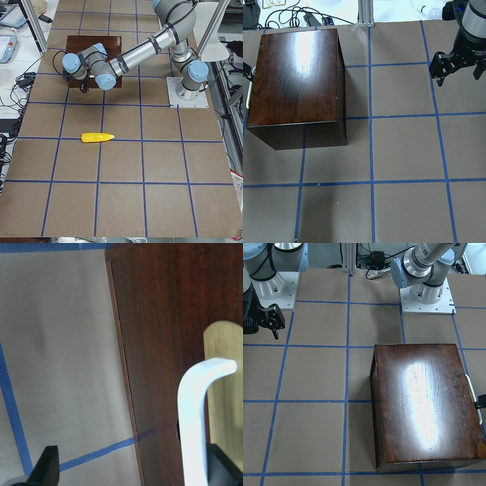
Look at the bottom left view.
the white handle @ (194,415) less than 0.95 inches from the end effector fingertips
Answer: no
